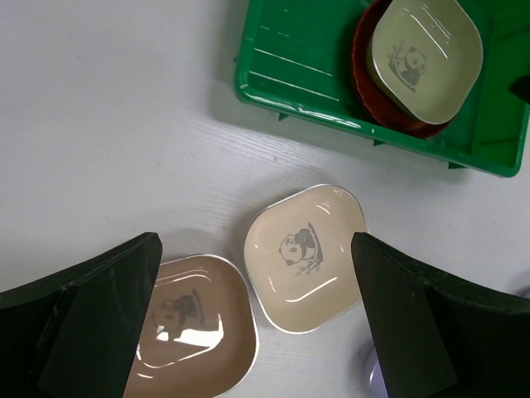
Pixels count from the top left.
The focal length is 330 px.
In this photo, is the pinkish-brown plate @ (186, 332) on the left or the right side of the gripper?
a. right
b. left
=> b.
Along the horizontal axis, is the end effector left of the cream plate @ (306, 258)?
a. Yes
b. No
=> a.
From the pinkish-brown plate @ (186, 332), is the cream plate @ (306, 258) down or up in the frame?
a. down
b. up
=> b.
